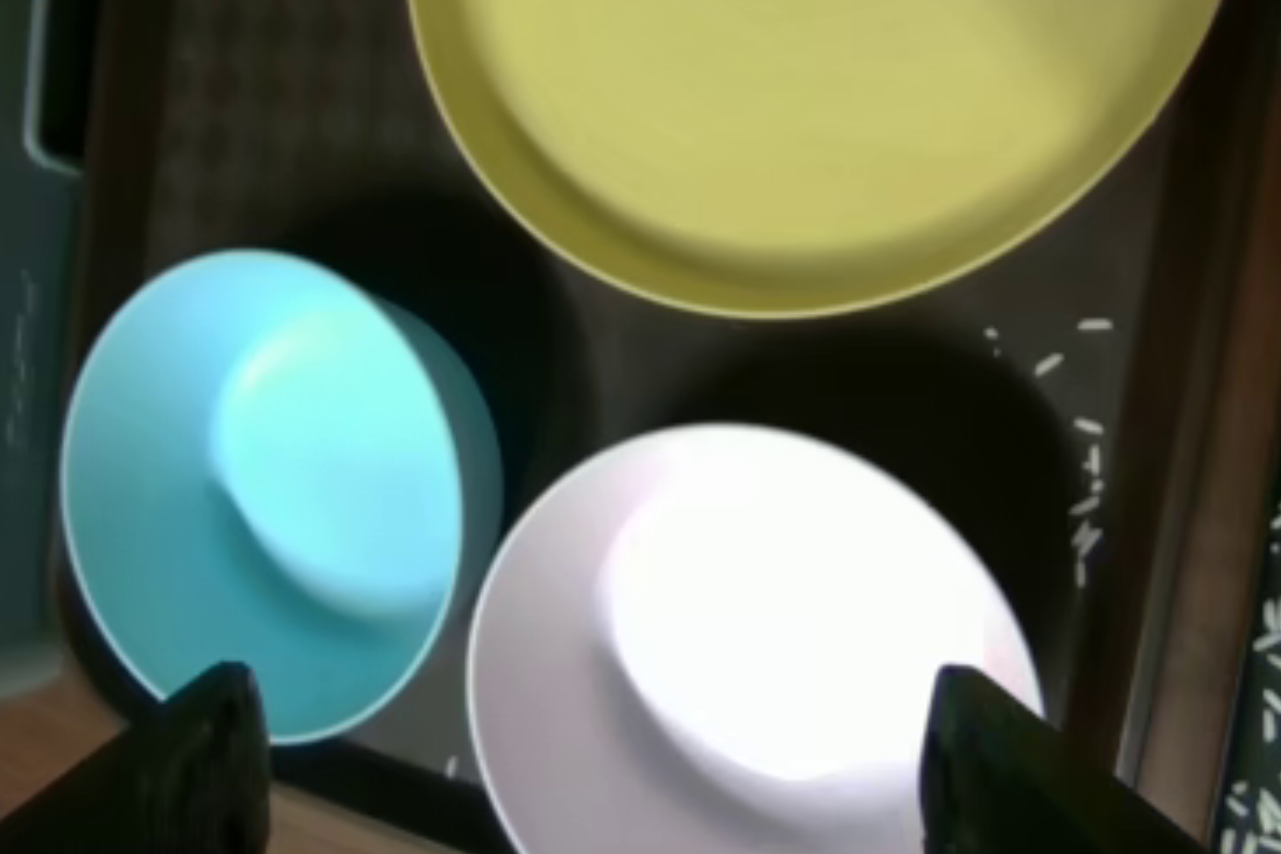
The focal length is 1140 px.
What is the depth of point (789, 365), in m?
0.273
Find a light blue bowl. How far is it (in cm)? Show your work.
Location: (278, 435)
Opposite edges: (156, 695), (374, 299)
Apparent size = √((374 − 156)² + (695 − 299)²) = 452 px
Physical size ≈ 11.7 cm
Distance from the camera = focal length × physical size ÷ apparent size = 1140 × 11.7 ÷ 452 = 29.5 cm
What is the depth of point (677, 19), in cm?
28.0
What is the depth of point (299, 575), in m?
0.325
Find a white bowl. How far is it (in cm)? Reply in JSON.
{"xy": [736, 596], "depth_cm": 27.1}
